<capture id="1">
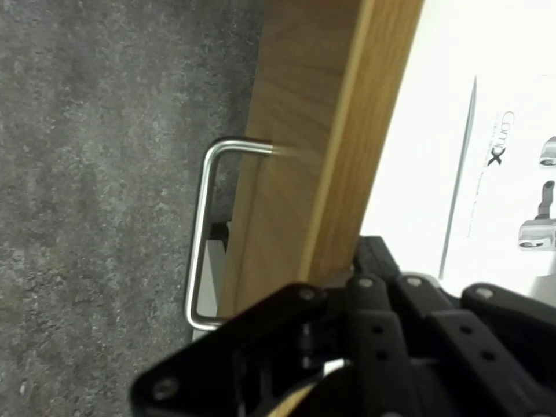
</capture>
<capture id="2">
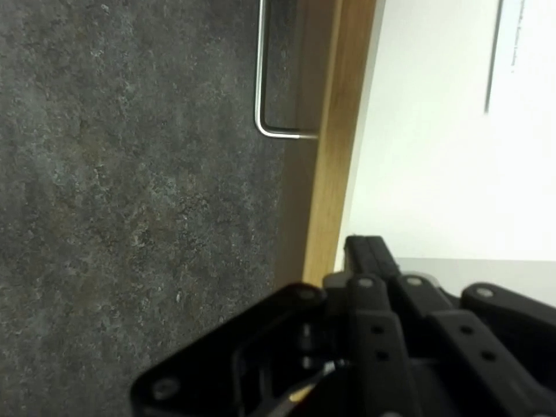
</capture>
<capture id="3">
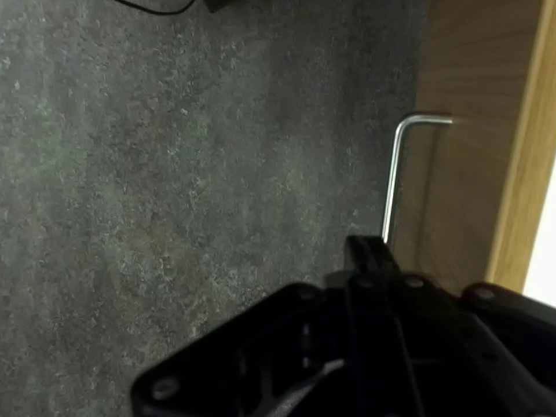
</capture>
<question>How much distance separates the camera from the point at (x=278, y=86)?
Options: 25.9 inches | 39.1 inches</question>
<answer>39.1 inches</answer>
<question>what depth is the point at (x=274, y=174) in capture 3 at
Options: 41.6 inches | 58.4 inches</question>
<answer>41.6 inches</answer>
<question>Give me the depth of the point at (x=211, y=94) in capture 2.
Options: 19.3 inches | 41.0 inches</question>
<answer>41.0 inches</answer>
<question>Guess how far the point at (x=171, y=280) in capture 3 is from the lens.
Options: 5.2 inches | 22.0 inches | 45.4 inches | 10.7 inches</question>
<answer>45.4 inches</answer>
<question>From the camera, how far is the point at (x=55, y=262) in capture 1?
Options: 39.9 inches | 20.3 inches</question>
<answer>39.9 inches</answer>
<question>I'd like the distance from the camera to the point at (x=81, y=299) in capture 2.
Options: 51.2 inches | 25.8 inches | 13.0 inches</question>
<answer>51.2 inches</answer>
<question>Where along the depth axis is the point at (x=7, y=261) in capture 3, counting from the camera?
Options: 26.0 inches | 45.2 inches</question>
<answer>45.2 inches</answer>
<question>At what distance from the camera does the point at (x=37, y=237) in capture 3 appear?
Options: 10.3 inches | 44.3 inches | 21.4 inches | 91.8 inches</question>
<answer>44.3 inches</answer>
